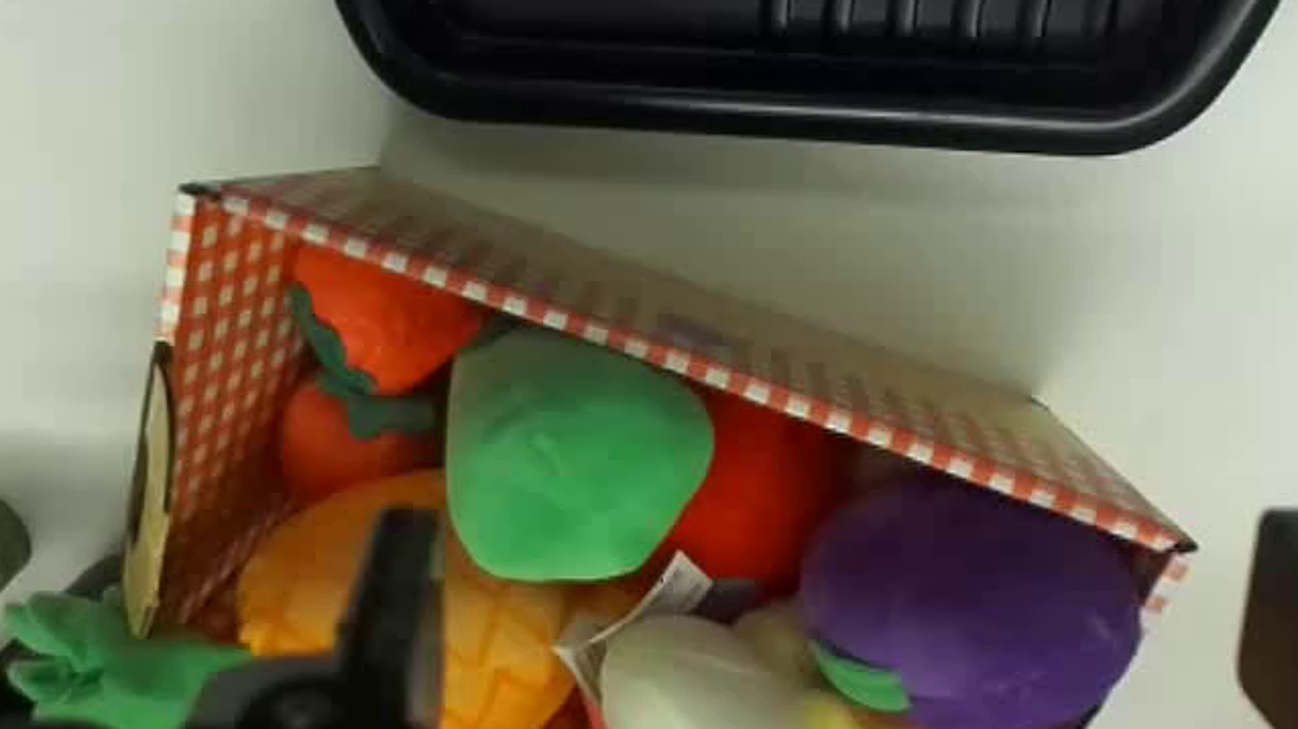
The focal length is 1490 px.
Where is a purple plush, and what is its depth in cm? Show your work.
Position in the image: (973, 599)
Opposite edges: (807, 559), (1122, 669)
Apparent size = √((1122 - 807)² + (669 - 559)²) = 334 px
Real size ≈ 8.1 cm
Distance = focal length × real size / apparent size = 1490 × 8.1 / 334 = 36.1 cm
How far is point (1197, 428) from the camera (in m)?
0.455
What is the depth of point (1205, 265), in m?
0.432
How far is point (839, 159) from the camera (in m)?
0.439
